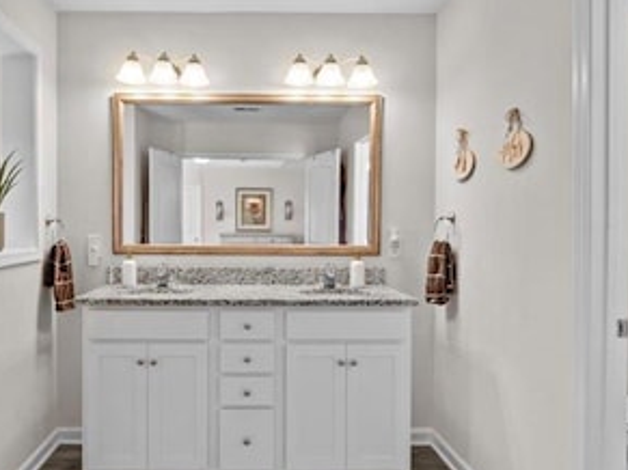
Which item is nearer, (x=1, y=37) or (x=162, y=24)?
(x=1, y=37)

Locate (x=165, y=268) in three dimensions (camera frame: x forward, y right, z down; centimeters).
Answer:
(372, -82, 18)

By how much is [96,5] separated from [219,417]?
2173 mm

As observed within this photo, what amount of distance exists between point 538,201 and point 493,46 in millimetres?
817

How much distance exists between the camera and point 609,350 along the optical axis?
7.10 feet

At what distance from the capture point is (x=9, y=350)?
9.58 feet

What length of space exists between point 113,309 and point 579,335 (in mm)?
1916

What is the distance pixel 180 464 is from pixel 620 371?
6.13ft

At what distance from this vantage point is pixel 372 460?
317 cm

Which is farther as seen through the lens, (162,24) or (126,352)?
(162,24)

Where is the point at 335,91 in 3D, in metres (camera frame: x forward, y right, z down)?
(3.77, 0.10, -0.78)

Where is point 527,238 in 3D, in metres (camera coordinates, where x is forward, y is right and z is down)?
(2.63, 0.77, 0.01)

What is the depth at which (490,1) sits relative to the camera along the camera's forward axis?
3012mm

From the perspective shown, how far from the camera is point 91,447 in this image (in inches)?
119

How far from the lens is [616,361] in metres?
2.17

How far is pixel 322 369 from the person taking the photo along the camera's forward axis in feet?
10.4

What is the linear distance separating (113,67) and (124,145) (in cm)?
42

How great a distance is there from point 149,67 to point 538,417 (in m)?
2.55

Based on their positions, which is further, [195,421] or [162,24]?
[162,24]

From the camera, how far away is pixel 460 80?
11.2 feet

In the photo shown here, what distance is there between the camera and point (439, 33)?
3777 millimetres
